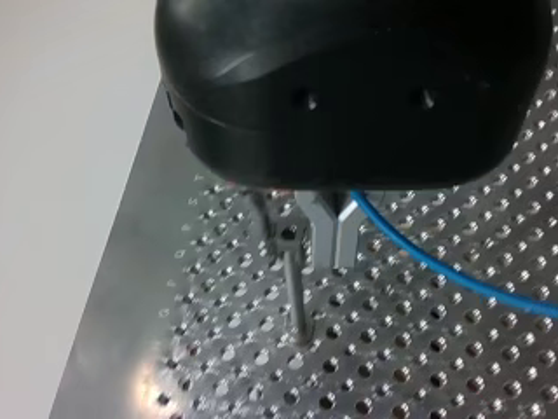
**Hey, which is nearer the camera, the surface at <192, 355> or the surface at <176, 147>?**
surface at <192, 355>

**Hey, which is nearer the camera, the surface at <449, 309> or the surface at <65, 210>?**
surface at <449, 309>

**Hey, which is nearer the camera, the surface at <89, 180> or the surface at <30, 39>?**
surface at <89, 180>

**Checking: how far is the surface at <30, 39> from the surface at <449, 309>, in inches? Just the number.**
15.7

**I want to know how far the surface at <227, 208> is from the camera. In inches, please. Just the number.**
14.1

